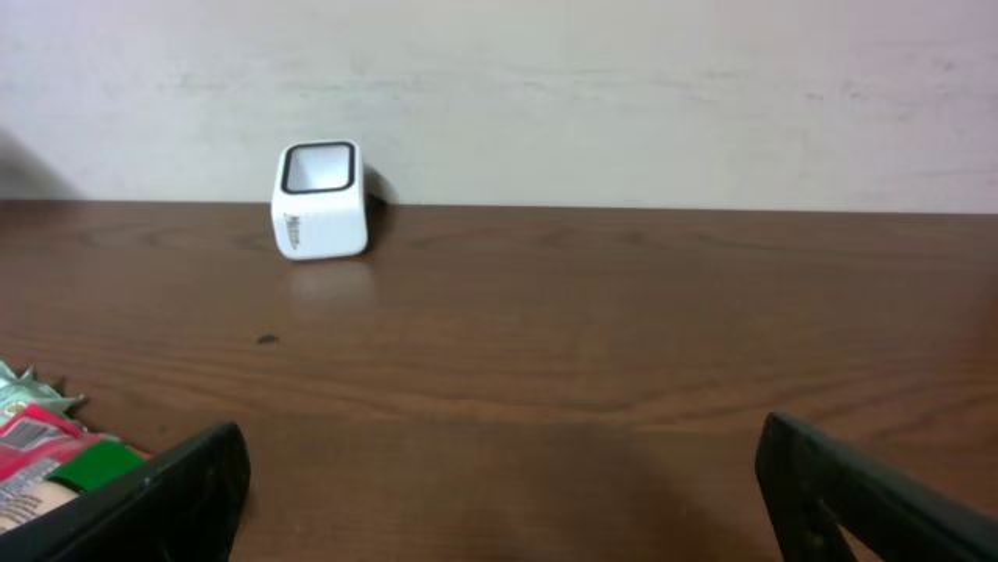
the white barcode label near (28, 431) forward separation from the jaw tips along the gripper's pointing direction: 15 cm
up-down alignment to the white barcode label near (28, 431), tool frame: 13 cm down
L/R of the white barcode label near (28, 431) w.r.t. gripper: left
